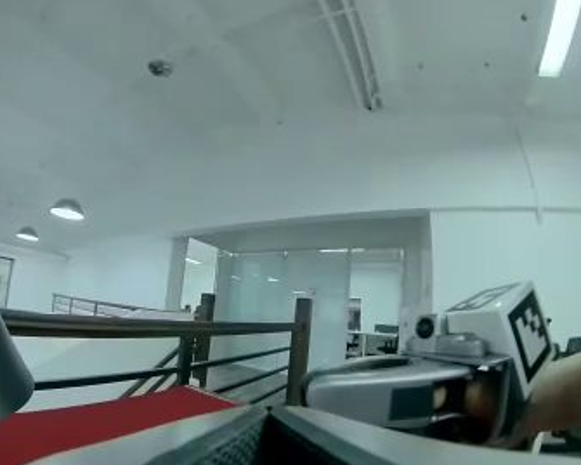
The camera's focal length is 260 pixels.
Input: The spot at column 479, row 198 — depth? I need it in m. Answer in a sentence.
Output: The camera's distance to the spot at column 479, row 198 comes out to 2.27 meters.
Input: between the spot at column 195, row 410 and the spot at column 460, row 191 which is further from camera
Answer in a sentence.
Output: Given the spot at column 195, row 410 and the spot at column 460, row 191, the farther one from the lens is the spot at column 460, row 191.
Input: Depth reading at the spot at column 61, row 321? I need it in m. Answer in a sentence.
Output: Relative to the camera, the spot at column 61, row 321 sits at a depth of 0.63 meters.
